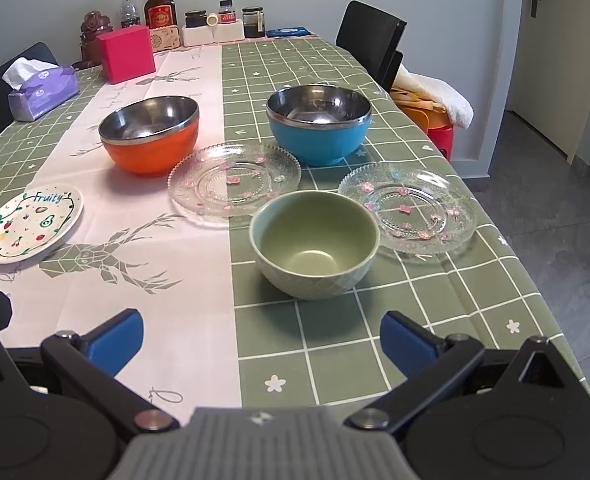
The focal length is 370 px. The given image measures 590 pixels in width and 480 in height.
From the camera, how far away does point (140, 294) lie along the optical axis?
28.8cm

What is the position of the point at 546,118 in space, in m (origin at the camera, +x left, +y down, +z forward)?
(-1.797, -0.818, 2.052)

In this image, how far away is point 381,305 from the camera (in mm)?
285

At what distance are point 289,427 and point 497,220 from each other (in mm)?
1707

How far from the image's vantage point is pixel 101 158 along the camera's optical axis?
0.467 m

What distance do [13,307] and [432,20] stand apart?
4.669 feet

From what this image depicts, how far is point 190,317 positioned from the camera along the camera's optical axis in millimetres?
274

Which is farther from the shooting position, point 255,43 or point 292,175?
point 255,43

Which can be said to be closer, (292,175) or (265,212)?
(265,212)

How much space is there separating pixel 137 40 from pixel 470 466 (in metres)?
0.908

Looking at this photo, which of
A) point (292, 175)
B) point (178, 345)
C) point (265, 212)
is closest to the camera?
point (178, 345)

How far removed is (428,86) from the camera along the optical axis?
1.012 m

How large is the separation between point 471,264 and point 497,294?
0.129ft

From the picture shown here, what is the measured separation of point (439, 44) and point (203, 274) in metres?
1.303

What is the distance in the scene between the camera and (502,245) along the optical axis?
0.331 metres

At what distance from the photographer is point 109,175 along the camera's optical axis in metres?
0.433

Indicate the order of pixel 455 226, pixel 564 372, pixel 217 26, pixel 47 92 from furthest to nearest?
pixel 217 26 → pixel 47 92 → pixel 455 226 → pixel 564 372

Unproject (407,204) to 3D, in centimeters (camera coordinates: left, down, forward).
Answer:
(-12.1, -3.7, 38.1)

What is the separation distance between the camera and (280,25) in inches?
41.57

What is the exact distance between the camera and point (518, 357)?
7.4 cm

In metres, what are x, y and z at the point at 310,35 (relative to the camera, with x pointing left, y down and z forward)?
(-0.059, -0.628, 1.018)

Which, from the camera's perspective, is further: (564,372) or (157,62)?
(157,62)

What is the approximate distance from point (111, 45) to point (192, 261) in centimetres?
65.8
